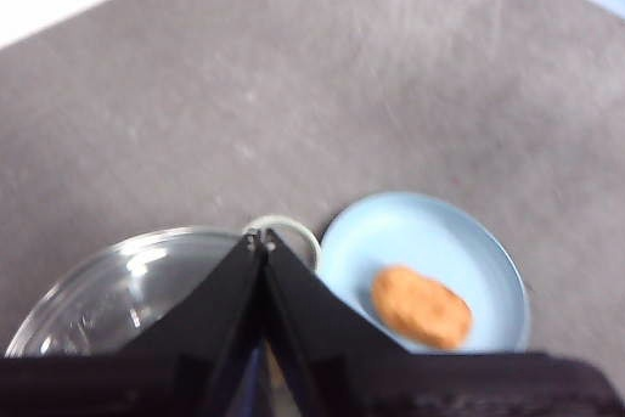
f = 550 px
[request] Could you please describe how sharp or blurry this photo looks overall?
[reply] Soft and slightly blurry
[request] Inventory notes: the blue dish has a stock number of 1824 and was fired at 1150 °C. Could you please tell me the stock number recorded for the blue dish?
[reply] The blue dish's stock number is 1824.
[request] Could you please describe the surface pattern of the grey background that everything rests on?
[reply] Mottled, with lighter patches
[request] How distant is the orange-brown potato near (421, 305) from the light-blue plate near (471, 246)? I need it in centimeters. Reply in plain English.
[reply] That's roughly 12.5 centimetres.
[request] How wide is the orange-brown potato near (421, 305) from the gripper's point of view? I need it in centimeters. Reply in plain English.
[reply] 6.0 centimetres or so.
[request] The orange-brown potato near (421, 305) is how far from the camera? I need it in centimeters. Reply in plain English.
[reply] The camera is 49.0 centimetres from the orange-brown potato near (421, 305).
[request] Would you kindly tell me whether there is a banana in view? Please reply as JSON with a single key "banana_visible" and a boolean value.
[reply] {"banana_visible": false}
